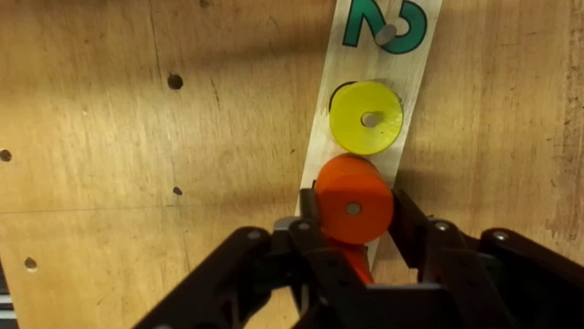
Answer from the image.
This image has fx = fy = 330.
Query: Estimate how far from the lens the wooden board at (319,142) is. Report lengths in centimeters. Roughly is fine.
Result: Estimated at 20 centimeters.
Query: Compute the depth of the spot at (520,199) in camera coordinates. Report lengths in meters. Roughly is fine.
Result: Depth: 0.20 meters.
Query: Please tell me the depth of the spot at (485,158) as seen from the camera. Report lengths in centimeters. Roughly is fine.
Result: I'd estimate 20 centimeters.
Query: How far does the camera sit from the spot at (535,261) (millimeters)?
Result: Roughly 104 millimeters from the viewpoint.
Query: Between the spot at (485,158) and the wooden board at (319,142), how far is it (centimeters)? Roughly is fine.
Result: Around 10 centimeters.
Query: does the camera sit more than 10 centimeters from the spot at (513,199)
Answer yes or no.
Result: yes
